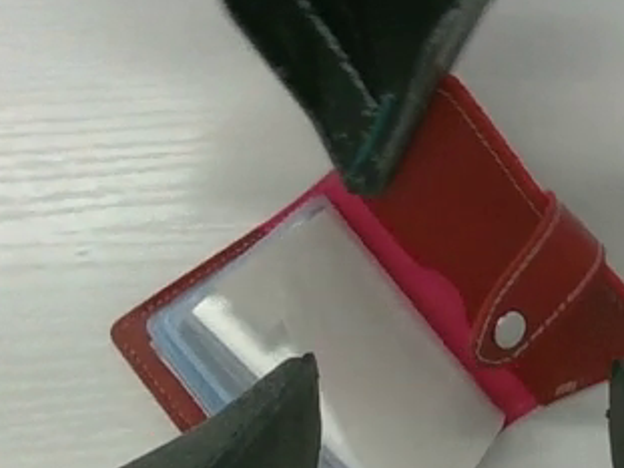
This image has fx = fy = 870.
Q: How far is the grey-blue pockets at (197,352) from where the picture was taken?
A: around 261 mm
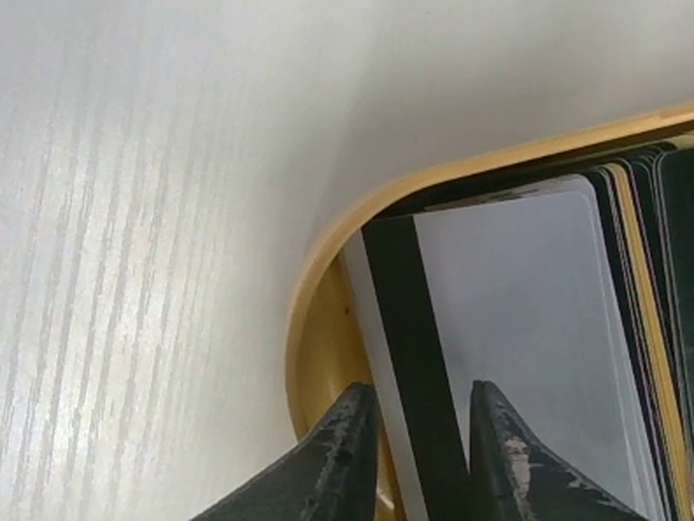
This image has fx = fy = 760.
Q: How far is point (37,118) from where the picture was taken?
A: around 171 mm
